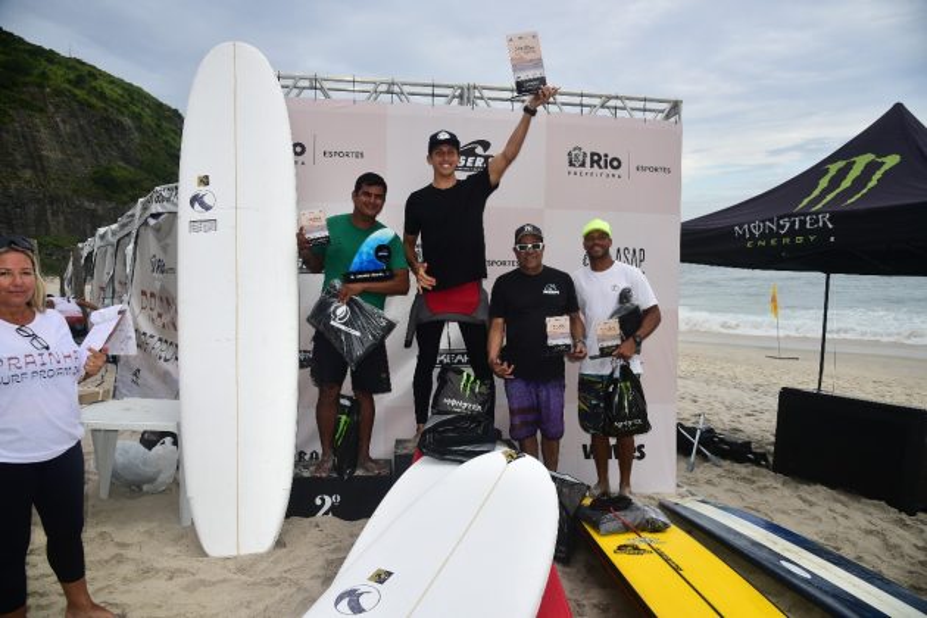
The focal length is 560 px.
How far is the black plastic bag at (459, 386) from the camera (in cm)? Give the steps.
Endpoints: (432, 396), (494, 396)
True size ≈ 32.8 cm
Apparent size = 494 − 432 = 62 px
Depth = focal length × true size ÷ apparent size = 560 × 32.8 ÷ 62 = 296.3 cm
